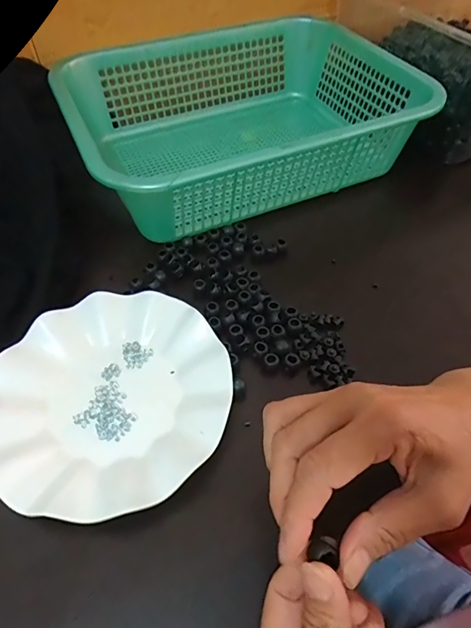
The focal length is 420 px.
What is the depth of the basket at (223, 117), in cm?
50.6
